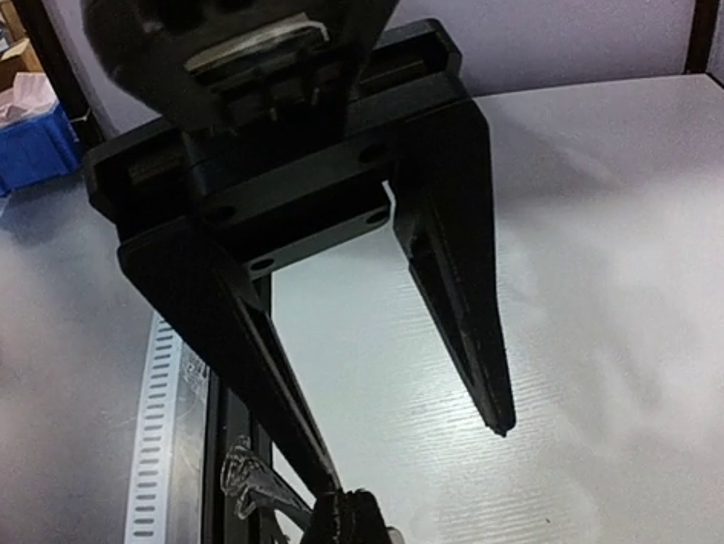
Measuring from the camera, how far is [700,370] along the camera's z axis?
1.268 feet

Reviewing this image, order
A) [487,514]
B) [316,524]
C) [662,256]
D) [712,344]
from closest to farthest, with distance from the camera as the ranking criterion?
[316,524] → [487,514] → [712,344] → [662,256]

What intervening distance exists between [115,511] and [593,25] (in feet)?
2.828

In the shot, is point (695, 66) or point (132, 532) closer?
point (132, 532)

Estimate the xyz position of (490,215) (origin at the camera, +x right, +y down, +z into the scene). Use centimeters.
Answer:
(2.8, -1.2, 11.3)

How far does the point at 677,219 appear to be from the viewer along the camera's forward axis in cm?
50.5

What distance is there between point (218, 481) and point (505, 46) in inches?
26.65

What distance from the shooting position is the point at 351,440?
404mm

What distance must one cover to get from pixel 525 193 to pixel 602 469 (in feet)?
1.053

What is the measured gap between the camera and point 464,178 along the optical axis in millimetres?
115

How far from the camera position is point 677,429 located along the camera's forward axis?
1.171 ft

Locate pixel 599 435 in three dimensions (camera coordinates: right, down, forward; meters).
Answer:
(0.186, 0.129, 0.369)

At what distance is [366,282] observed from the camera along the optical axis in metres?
0.514

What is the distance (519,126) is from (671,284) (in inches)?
11.97

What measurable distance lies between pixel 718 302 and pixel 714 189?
0.180m

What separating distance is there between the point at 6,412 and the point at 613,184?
0.723 m

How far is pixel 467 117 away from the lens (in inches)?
4.43

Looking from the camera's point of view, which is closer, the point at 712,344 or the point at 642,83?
the point at 712,344

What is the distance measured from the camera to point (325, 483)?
0.407 feet

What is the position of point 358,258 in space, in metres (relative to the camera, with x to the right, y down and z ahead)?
(-0.003, -0.014, 0.538)

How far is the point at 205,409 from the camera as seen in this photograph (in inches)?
17.34

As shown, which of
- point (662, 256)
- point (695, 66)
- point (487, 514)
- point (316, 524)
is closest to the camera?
point (316, 524)

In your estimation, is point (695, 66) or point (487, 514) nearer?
point (487, 514)
